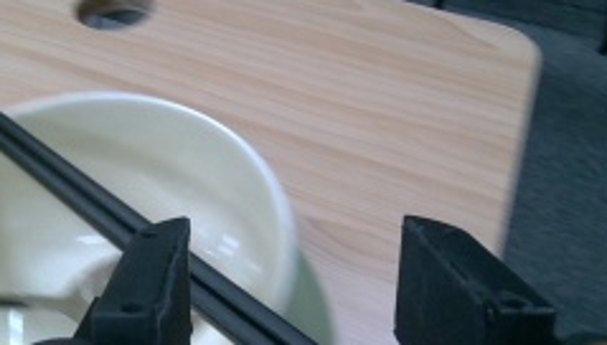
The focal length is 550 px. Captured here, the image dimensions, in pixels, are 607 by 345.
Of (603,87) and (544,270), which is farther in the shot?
(603,87)

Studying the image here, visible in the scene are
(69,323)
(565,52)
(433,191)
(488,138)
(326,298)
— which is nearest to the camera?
(69,323)

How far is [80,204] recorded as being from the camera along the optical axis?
0.159 metres

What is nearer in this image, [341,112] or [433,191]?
[433,191]

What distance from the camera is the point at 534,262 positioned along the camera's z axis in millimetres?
1042

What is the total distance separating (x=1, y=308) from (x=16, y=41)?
0.699 ft

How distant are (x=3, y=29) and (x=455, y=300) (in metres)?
0.332

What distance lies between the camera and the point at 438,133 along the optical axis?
0.294m

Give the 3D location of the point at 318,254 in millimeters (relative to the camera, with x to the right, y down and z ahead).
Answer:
(6, 36, 237)

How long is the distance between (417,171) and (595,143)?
1.144 m

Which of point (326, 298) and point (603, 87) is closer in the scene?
point (326, 298)

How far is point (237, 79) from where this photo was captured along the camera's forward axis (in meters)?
0.308

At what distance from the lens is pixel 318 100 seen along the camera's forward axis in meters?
0.303

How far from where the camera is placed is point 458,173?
0.276 metres

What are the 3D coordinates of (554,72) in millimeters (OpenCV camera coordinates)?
(598, -236, 1415)

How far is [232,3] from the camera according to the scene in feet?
1.173

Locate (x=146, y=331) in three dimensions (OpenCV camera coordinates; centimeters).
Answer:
(-2.0, 2.0, 6.6)

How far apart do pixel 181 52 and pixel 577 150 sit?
44.47 inches

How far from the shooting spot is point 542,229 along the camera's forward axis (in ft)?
3.595

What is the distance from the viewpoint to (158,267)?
7.9 cm

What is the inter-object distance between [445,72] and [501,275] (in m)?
0.262

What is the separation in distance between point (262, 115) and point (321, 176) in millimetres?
50

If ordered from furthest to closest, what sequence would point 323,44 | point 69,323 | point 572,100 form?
1. point 572,100
2. point 323,44
3. point 69,323
